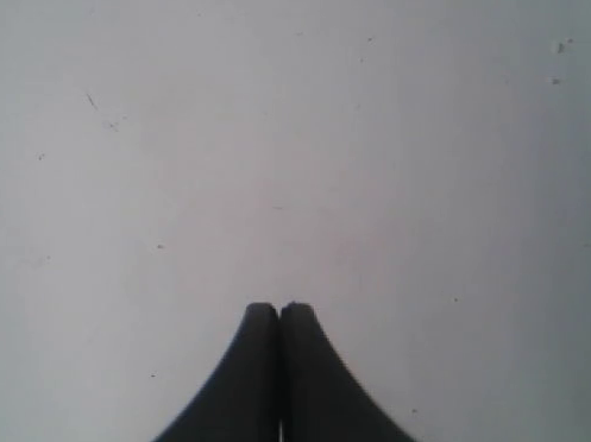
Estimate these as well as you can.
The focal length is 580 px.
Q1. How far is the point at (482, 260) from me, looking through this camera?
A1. 288 millimetres.

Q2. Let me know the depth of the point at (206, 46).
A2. 279 millimetres.

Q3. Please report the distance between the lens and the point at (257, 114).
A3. 281 millimetres.

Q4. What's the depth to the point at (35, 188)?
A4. 275 millimetres.

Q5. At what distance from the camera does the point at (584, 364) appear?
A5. 292 millimetres.

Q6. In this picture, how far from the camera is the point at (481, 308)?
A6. 289 millimetres.

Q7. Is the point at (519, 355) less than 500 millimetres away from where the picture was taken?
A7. Yep.

